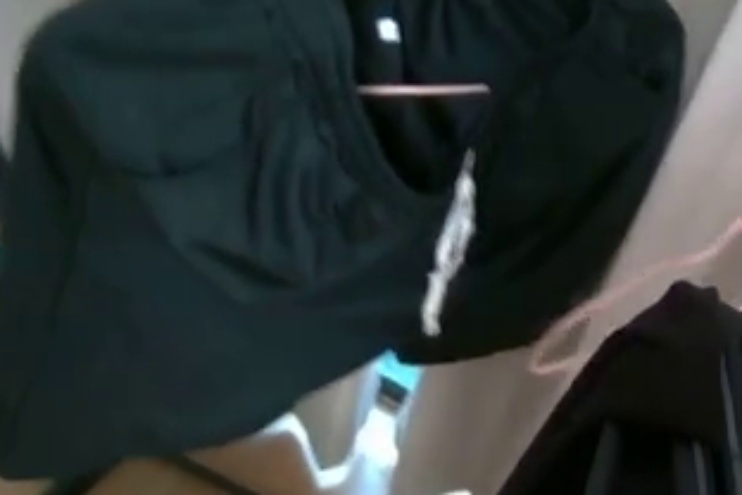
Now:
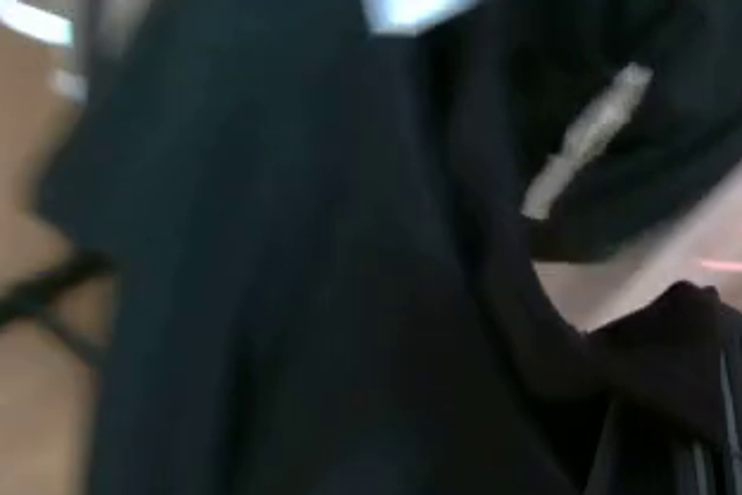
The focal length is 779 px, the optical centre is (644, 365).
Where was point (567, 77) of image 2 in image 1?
[402, 210]
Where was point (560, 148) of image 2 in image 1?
[434, 265]
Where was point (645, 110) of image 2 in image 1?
[504, 207]
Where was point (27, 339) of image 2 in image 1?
out of view
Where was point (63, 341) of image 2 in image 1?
out of view
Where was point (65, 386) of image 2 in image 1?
out of view
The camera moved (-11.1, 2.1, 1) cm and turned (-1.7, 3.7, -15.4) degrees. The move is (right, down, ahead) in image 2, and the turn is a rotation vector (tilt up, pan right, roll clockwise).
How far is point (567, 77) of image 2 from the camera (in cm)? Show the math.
Same point in image 1: (402, 210)
Lens distortion: small
Corrected for the turn = (402, 210) rotated by (1.7, -3.7, 15.4) degrees = (399, 115)
Shift in x = 399 - 567 = -168 px
Pixels from centre = 399 - 644 = -245 px
Depth = (focal length * move right - pixels from centre * move ahead) / shift = (779 * (-11.1) - (-245) * 1) / (-168) = (-8646.9 - (-245)) / (-168) = -8401.9 / (-168) = 50.0 cm
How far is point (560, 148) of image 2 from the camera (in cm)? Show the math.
Same point in image 1: (434, 265)
Lens distortion: small
Corrected for the turn = (434, 265) rotated by (1.7, -3.7, 15.4) degrees = (417, 179)
Shift in x = 417 - 560 = -143 px
Pixels from centre = 417 - 644 = -227 px
Depth = (focal length * move right - pixels from centre * move ahead) / shift = (779 * (-11.1) - (-227) * 1) / (-143) = (-8646.9 - (-227)) / (-143) = -8419.9 / (-143) = 58.9 cm
